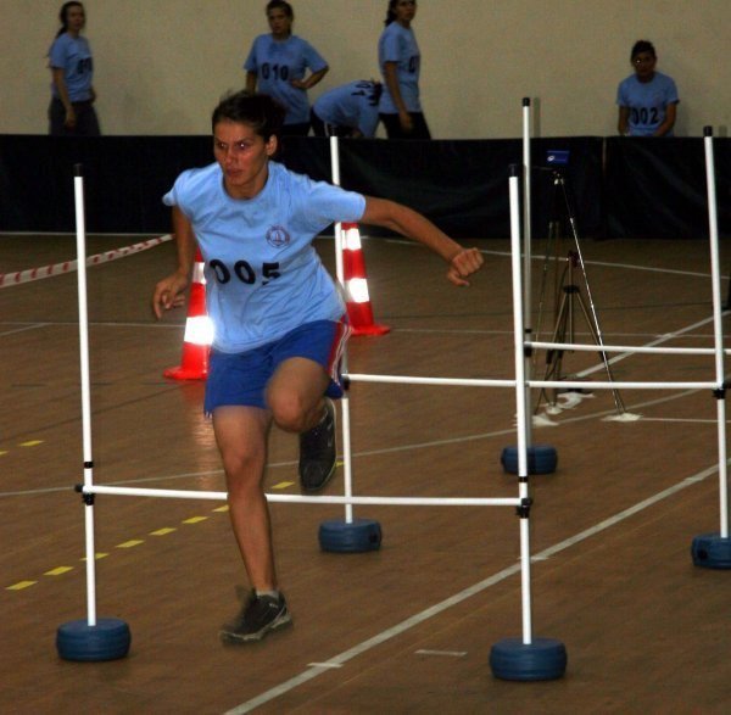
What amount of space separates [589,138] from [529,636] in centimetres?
2021

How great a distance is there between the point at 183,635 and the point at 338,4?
24.7 m

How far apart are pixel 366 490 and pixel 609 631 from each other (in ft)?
11.9

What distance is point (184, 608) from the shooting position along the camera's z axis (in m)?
9.89

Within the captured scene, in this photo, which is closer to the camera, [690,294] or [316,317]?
[316,317]

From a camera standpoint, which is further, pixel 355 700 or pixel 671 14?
pixel 671 14

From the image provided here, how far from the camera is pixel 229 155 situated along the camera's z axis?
8601 mm

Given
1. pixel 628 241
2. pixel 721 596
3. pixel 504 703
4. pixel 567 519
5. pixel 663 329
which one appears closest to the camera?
pixel 504 703

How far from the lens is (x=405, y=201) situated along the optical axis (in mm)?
28938

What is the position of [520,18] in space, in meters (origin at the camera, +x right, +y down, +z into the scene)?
(1.98, -4.32, 32.13)

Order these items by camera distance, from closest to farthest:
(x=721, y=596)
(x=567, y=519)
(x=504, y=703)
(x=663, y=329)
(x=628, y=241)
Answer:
(x=504, y=703)
(x=721, y=596)
(x=567, y=519)
(x=663, y=329)
(x=628, y=241)

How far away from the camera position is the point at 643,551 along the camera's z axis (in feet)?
35.7

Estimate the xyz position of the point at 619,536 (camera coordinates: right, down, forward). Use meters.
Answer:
(1.13, 0.80, 11.26)

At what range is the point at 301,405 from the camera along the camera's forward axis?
8687 millimetres

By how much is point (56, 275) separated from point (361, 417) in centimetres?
1095

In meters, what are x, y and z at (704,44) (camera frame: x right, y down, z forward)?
(4.17, -3.85, 30.98)

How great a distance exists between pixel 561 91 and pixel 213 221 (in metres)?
23.7

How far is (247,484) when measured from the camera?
8.87 meters

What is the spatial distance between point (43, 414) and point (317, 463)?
21.6 feet

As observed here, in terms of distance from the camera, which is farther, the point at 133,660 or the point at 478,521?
the point at 478,521

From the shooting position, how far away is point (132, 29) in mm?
34895

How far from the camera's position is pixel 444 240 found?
8.57m

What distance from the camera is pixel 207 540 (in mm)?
11458
